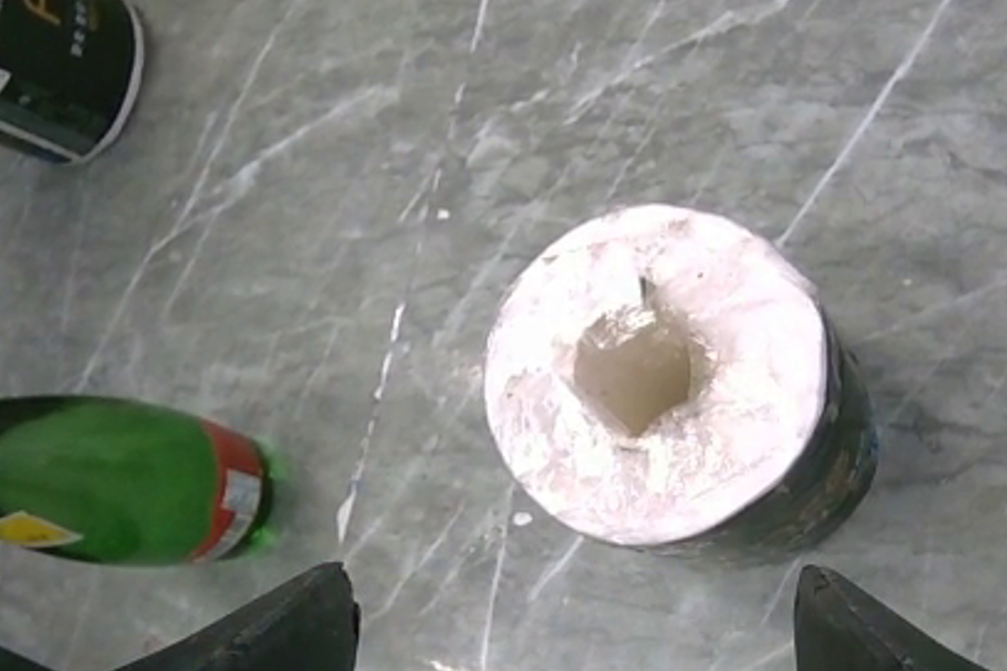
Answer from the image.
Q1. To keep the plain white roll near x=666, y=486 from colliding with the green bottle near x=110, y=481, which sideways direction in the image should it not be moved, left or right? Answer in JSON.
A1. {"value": "left"}

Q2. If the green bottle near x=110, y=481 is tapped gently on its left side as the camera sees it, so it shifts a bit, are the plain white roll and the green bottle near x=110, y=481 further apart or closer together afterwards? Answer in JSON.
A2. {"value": "closer together"}

